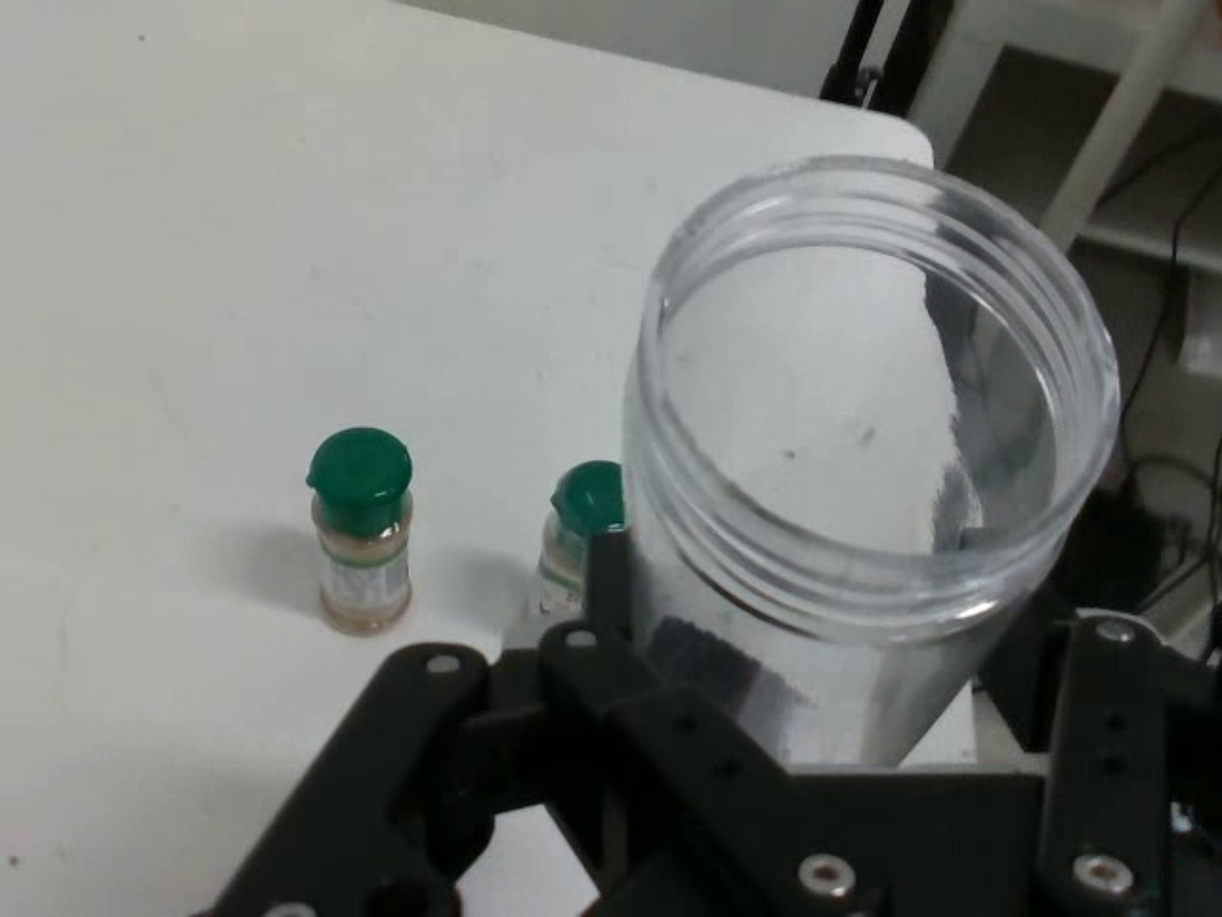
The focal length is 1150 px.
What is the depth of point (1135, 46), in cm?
106.0
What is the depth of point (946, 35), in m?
1.097
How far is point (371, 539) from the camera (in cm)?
43.6
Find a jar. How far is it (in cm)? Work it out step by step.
Pixel: (358, 478)
Opposite edges: (317, 531), (407, 531)
Size in the image = 407 - 317 = 90 px
Actual size ≈ 3.3 cm
Depth = focal length * actual size / size in the image = 1150 * 3.3 / 90 = 42.2 cm
